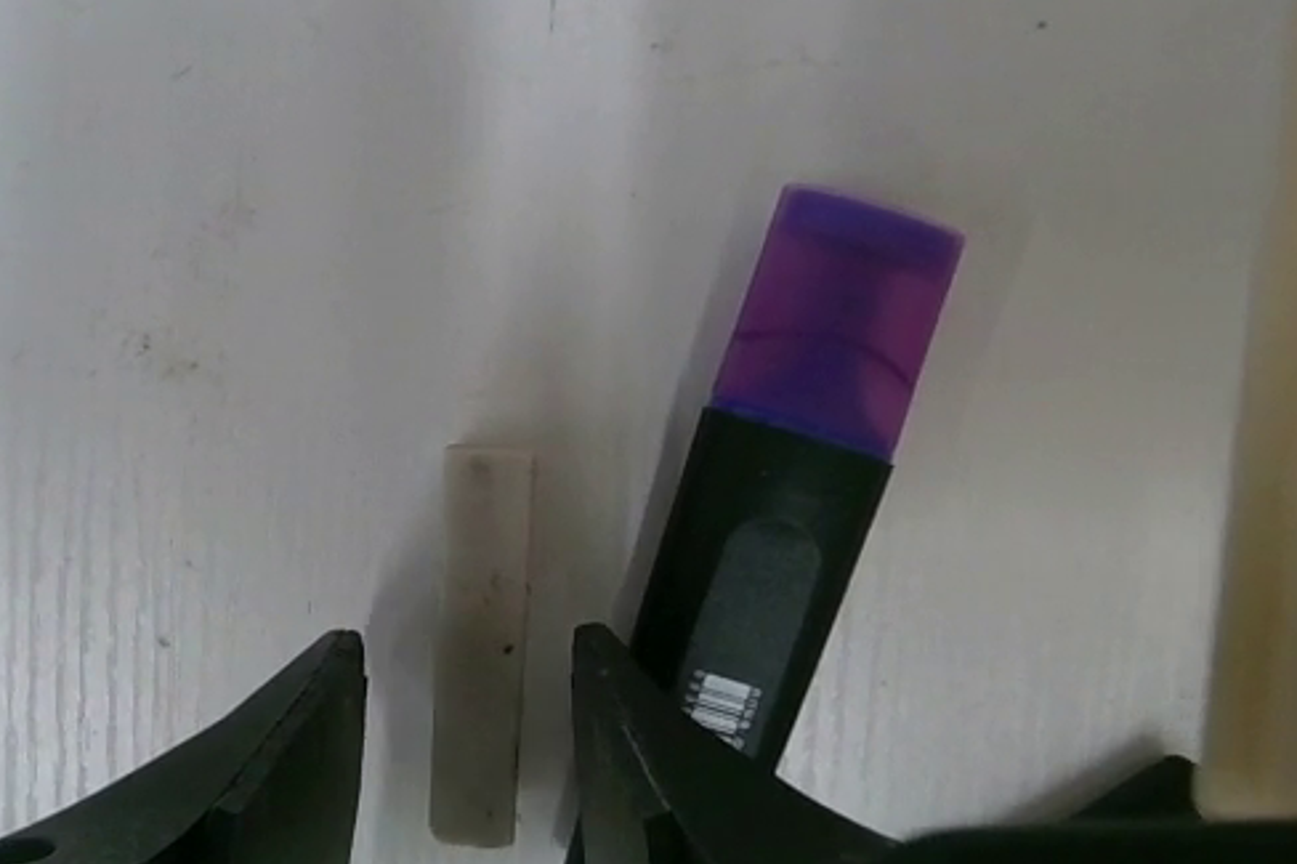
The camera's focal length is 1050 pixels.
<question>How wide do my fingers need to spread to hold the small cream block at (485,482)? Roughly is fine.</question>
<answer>1 centimetre</answer>
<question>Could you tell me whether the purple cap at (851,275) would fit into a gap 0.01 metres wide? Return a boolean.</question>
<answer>false</answer>
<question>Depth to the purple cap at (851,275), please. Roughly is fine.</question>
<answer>14 centimetres</answer>
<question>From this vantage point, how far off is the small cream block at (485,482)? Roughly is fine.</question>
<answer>14 centimetres</answer>
